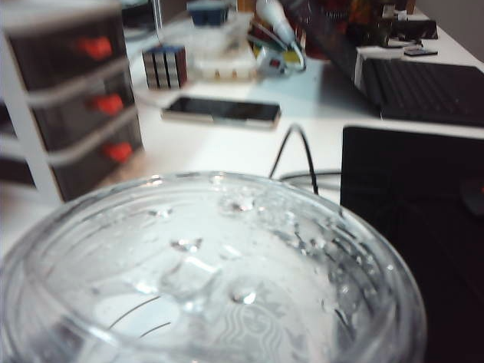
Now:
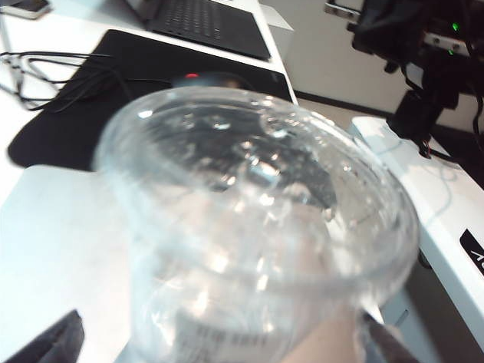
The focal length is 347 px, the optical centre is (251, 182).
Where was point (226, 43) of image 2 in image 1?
[480, 117]
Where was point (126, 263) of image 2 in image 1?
out of view
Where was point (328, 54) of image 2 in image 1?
out of view
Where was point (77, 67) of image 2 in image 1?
[339, 191]
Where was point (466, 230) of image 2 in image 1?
out of view
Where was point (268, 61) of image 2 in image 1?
out of view
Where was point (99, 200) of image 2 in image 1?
out of view
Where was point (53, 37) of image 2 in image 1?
[297, 150]
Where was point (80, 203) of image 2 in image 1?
out of view
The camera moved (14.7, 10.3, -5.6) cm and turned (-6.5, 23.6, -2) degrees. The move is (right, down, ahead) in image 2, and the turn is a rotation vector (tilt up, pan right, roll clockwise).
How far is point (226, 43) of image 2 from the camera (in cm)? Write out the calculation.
In image 1: (480, 117)
Lens distortion: small
With the camera's turn undone = (480, 117) rotated by (6.5, -23.6, 2) degrees = (316, 93)
Disparity in x = 316 − 226 = 90 px
Pixels from centre = 316 − 251 = 65 px
Depth = (focal length × move right − pixels from centre × move ahead) ÷ disparity = (347 × 14.7 − 65 × (-5.6)) ÷ 90 = (5100.9 − (-364)) ÷ 90 = 5464.9 ÷ 90 = 60.7 cm
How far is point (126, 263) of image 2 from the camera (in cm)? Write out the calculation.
In image 1: out of view, so can't triangulate
Depth ≈ 20.7 cm
